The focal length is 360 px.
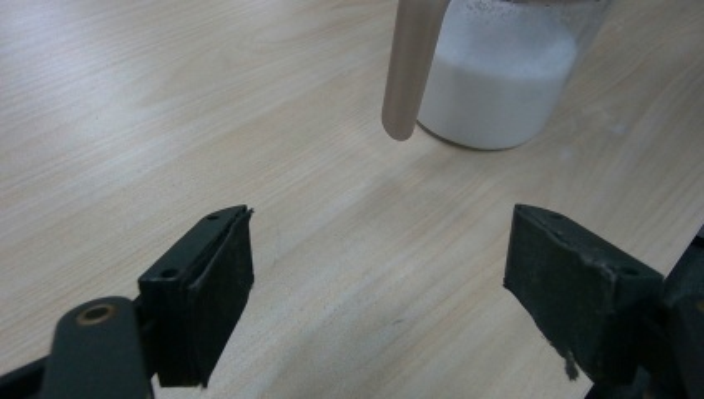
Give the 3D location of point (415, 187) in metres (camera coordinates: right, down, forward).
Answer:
(0.031, -0.006, 0.175)

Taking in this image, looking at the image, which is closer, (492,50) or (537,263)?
(537,263)

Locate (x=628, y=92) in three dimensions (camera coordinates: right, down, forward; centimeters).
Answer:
(17.2, -6.7, 22.2)

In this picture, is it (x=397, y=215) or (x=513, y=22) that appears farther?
(x=397, y=215)

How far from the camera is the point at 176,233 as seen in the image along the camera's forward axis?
0.157 meters

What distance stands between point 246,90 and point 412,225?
130 mm

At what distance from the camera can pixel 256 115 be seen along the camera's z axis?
0.203 meters

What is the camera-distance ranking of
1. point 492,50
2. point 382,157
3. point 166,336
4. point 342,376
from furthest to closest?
1. point 382,157
2. point 492,50
3. point 342,376
4. point 166,336

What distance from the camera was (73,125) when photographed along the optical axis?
7.67 inches

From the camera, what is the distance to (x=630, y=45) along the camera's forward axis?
10.00 inches

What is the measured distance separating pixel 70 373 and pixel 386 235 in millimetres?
122

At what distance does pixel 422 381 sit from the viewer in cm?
12.4

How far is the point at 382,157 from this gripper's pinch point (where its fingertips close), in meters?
0.079

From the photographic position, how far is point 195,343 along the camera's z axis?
0.213 ft

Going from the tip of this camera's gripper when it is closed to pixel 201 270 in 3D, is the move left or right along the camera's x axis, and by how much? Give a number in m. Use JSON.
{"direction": "left", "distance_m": 0.039}

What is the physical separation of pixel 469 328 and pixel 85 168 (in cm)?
19.2

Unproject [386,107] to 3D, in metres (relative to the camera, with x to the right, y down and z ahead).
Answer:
(0.015, -0.040, 0.157)

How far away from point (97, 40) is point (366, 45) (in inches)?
7.26

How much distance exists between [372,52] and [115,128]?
162 millimetres

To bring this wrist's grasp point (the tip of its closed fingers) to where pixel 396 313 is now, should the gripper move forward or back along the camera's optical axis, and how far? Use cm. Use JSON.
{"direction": "forward", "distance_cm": 2.5}

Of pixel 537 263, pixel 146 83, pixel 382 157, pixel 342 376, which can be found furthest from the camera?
pixel 146 83

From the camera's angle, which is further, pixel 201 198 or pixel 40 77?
pixel 40 77

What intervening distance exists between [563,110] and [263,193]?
17.9 centimetres

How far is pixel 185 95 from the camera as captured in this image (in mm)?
212

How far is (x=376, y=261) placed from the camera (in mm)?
151

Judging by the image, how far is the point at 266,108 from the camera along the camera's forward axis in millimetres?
206

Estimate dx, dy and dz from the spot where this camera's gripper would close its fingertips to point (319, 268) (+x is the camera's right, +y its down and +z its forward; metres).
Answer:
(-0.023, 0.021, 0.035)
